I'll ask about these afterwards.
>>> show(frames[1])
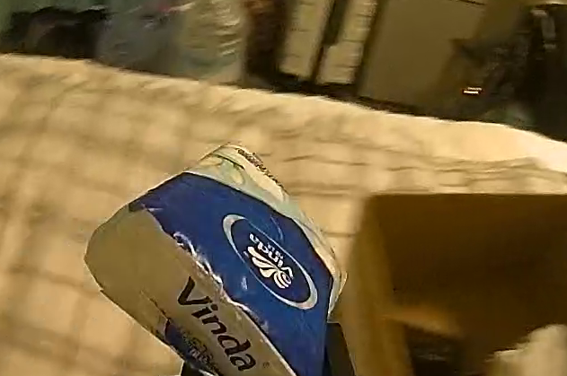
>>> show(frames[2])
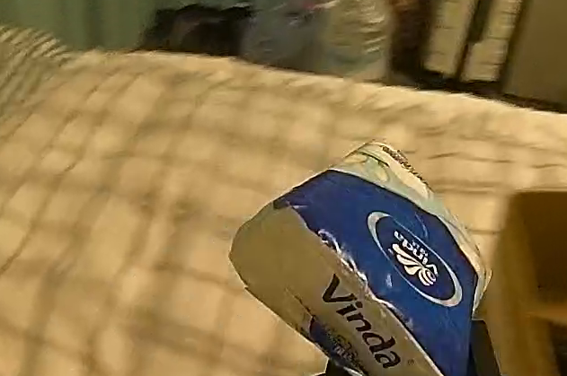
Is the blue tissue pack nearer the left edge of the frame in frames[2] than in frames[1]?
No
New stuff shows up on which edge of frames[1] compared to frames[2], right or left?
Right
